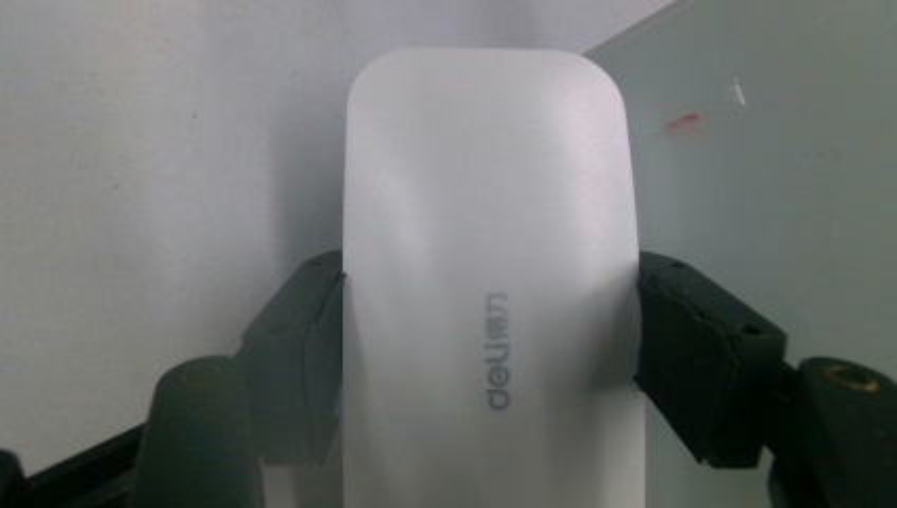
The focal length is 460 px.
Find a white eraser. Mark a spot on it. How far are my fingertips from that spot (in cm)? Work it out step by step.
Where the fingertips would meet: at (484, 280), depth ~ 11.2 cm
White eraser: at (493, 409), depth ~ 7.5 cm
Ahead = object depth - fingertip depth = 7.5 - 11.2 = -3.7 cm
Right of the fingertips ~ -0.1 cm
Down from the fingertips ~ 1.9 cm
Straight-line distance = sqrt(ahead**2 + right**2 + down**2) = sqrt((-3.7)**2 + (-0.1)**2 + 1.9**2) = 4.2 cm
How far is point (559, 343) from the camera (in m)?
0.08
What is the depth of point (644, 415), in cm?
7.9
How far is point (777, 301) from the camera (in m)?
0.09
